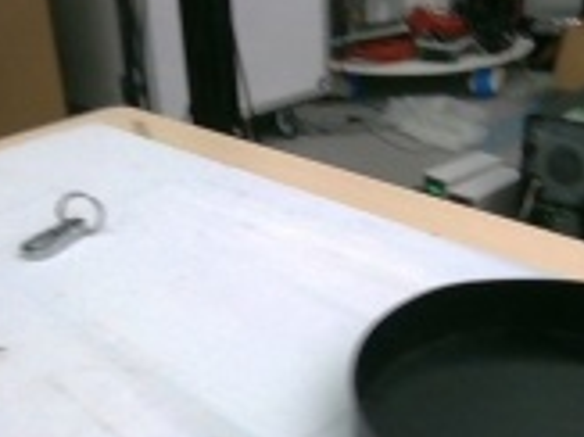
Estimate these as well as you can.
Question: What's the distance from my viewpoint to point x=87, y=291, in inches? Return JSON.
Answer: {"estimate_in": 17.4}

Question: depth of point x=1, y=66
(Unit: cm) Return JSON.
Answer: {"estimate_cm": 202.2}

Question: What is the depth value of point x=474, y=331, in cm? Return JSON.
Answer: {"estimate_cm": 37.5}

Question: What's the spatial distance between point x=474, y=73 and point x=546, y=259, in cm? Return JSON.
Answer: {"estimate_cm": 266.9}

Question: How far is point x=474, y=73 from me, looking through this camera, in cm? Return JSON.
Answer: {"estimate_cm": 303.6}

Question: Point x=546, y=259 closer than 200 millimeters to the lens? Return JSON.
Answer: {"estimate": false}

